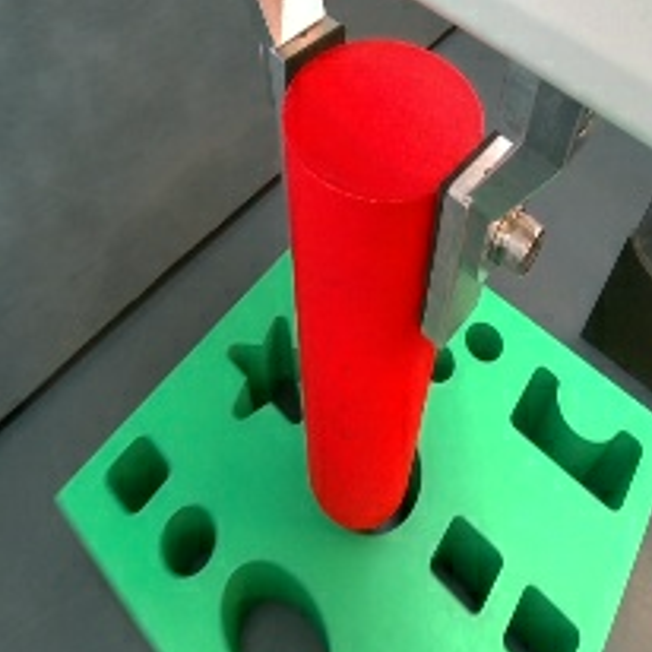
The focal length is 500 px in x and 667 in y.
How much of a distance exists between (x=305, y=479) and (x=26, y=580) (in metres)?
0.167

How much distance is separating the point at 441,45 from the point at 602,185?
20.8 cm

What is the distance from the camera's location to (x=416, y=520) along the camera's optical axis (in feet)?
0.781

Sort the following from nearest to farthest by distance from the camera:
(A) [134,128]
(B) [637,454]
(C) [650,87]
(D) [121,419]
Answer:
(C) [650,87]
(B) [637,454]
(D) [121,419]
(A) [134,128]

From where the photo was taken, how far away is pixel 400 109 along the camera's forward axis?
0.124 m

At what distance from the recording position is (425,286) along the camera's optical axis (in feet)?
0.429

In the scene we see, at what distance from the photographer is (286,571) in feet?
0.755

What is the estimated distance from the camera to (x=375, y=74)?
5.14 inches

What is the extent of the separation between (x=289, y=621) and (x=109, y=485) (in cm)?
10.8

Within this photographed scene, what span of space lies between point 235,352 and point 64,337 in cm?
12.9

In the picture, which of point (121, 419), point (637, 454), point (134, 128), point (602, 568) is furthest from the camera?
point (134, 128)

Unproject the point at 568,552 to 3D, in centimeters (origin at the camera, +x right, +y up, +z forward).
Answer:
(11.5, -8.1, 22.9)

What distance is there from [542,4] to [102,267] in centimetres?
33.3

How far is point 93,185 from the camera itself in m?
0.338

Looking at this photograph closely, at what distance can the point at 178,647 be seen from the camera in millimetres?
214

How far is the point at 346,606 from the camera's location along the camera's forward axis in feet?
0.722

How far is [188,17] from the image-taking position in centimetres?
37.0

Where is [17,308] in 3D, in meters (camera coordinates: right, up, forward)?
(-0.194, 0.008, 0.316)

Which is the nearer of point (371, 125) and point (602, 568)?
point (371, 125)

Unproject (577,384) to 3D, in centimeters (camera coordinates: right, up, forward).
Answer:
(14.1, -2.5, 27.2)

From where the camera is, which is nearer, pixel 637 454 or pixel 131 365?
pixel 637 454

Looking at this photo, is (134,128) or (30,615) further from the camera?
(134,128)

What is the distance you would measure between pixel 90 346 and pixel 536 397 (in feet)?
0.981
